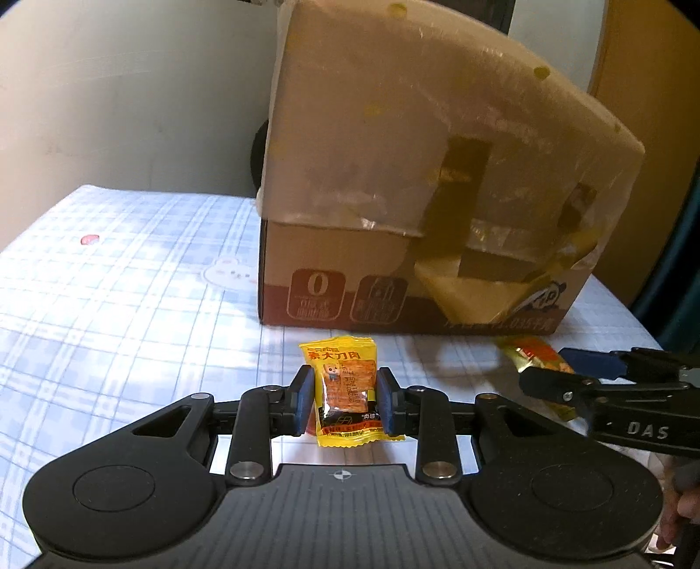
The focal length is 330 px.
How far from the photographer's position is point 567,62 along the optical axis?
0.75 metres

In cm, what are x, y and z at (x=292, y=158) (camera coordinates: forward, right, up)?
(15.7, -2.5, 7.0)

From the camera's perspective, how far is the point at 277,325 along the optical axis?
23.7cm

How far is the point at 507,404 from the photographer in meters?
0.09

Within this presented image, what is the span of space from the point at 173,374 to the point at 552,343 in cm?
34.2

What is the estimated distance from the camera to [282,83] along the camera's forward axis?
0.433ft

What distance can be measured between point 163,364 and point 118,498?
167 millimetres

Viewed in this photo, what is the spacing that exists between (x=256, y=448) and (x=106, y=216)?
0.40 metres

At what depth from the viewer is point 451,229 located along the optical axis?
19.0cm

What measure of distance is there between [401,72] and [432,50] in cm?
2.0

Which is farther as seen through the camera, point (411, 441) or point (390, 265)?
point (390, 265)

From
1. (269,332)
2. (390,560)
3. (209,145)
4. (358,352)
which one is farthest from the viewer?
(209,145)

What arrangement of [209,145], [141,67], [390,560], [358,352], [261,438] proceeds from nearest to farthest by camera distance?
[390,560], [261,438], [358,352], [141,67], [209,145]

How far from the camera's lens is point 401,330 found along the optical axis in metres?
0.25

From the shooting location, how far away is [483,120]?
148mm

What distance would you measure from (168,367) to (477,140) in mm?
233

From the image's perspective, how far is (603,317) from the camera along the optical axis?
0.36m

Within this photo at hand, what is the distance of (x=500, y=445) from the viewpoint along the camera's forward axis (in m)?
0.07

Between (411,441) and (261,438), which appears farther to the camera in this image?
(411,441)

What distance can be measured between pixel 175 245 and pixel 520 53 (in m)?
0.33

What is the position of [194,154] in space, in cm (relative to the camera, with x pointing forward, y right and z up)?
(110.1, -57.4, 54.7)

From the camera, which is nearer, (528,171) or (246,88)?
(528,171)

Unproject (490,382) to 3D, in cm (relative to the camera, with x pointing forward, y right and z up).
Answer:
(22.7, 11.3, -6.7)
